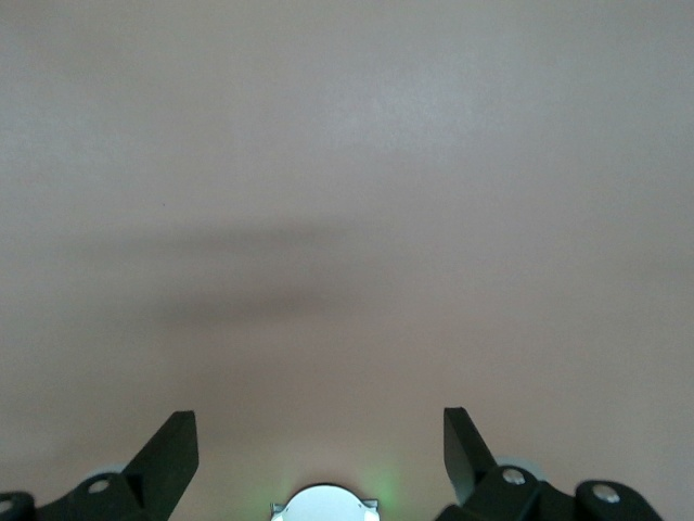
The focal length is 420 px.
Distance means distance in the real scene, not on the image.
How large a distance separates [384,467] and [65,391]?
1.741 feet

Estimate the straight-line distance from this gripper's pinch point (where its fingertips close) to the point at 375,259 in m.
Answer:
0.467

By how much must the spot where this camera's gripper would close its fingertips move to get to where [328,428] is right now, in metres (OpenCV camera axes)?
(-0.025, 0.212, 0.522)

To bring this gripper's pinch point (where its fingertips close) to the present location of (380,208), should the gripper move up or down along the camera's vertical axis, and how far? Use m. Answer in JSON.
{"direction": "up", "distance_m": 0.137}

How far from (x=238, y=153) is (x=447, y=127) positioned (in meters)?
0.295

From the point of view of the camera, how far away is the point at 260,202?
1.979 ft

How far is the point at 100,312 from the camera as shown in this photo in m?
0.634

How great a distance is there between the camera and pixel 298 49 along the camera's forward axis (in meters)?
0.559

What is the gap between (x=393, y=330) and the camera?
65.0 centimetres

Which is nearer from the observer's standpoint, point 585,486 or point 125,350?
point 585,486

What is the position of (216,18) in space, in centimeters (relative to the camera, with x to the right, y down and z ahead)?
(-17.6, -32.1, 55.0)

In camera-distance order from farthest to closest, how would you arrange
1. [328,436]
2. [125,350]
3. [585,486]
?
1. [328,436]
2. [125,350]
3. [585,486]

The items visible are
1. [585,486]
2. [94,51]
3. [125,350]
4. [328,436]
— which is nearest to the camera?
[585,486]

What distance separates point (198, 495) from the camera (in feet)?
2.325

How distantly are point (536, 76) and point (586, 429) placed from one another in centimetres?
56.3

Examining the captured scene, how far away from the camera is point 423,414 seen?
68.2 cm

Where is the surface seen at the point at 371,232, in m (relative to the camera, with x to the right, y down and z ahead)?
(0.032, -0.043, 0.615)

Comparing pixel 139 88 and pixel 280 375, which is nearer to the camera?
pixel 139 88

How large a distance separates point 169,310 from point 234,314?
99 mm

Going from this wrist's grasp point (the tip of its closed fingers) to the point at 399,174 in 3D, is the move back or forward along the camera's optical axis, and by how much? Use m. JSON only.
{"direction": "forward", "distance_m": 0.433}

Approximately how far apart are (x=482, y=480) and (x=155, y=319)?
624 millimetres

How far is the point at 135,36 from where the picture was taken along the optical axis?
55.3 cm

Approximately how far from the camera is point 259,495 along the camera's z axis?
0.711m

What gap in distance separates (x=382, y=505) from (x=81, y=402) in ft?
1.724

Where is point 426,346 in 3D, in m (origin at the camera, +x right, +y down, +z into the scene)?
(0.120, 0.132, 0.656)

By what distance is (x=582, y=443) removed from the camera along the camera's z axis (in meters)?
0.698

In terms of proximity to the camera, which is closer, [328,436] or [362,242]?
[362,242]
